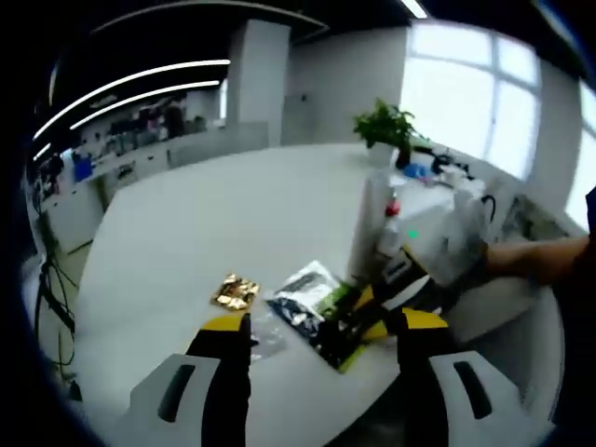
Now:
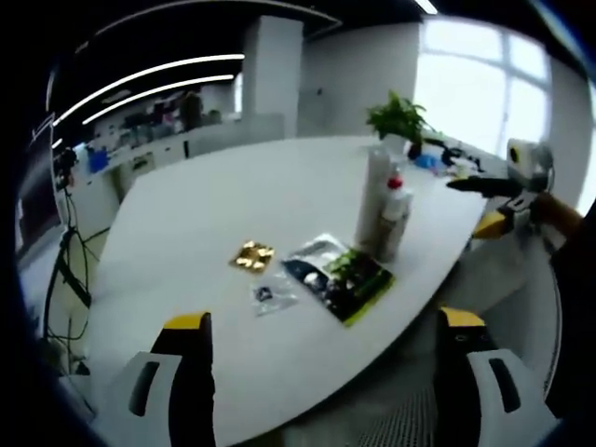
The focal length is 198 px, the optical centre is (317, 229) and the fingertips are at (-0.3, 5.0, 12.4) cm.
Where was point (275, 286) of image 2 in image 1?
[260, 329]
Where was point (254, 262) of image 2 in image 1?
[237, 301]
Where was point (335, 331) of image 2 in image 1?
[328, 380]
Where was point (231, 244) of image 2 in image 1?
[213, 278]
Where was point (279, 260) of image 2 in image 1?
[264, 298]
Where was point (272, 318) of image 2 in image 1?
[259, 366]
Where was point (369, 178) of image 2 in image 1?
[364, 206]
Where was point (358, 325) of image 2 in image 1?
[352, 371]
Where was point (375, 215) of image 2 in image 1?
[370, 248]
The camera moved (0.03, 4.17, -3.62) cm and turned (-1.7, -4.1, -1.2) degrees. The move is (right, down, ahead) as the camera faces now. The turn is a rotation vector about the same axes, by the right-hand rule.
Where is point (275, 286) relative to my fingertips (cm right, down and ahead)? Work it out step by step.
Same point in image 1: (260, 329)
Lens distortion: too large to triangulate
Depth by eye ≈ 27.3 cm
Right of the camera ≈ -6.1 cm
Down from the camera ≈ 8.2 cm
Offset = (right, down, depth) − fingertips = (-6.1, 8.2, 27.3) − (-0.3, 5.0, 12.4) = (-5.8, 3.2, 14.9) cm
Between the fingers? no
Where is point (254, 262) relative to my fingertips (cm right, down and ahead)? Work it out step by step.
Same point in image 1: (237, 301)
Lens distortion: too large to triangulate
Depth by eye ≈ 30.9 cm
Right of the camera ≈ -10.3 cm
Down from the camera ≈ 5.4 cm
Offset = (right, down, depth) − fingertips = (-10.3, 5.4, 30.9) − (-0.3, 5.0, 12.4) = (-10.0, 0.4, 18.5) cm
Between the fingers? no
